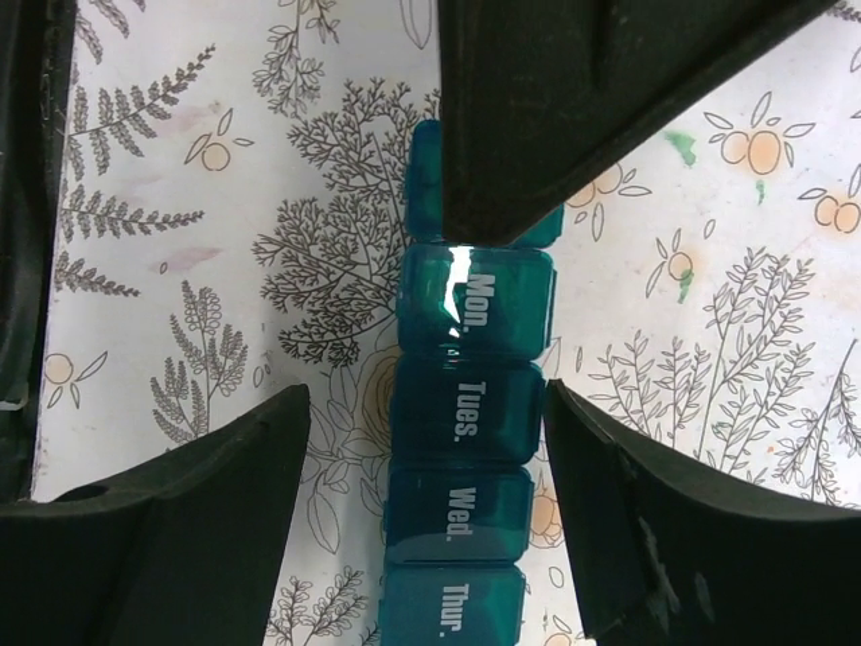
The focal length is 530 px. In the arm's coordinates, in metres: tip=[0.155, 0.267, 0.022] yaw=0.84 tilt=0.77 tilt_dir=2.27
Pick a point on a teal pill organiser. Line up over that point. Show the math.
Teal pill organiser: pixel (474, 411)
Going straight down, the gripper lands at: (426, 396)
Offset right in the image ≈ 0.011 m
Offset up in the image ≈ -0.001 m
Image right, in the arm's axes = (cos(yaw), sin(yaw)) = (cos(0.84), sin(0.84)) = (0.667, 0.745)
Image up, in the arm's axes = (-sin(yaw), cos(yaw)) = (-0.745, 0.667)
Move = offset right × image right + offset up × image up = 0.011 × (0.667, 0.745) + (-0.001) × (-0.745, 0.667) = (0.008, 0.008) m
Goal = tip + move = (0.155, 0.267) + (0.008, 0.008) = (0.163, 0.275) m
Length of the move = √(0.008² + 0.008²) = 0.011 m
Already lined up (within 0.02 m)? 0.011 < 0.02, so yes
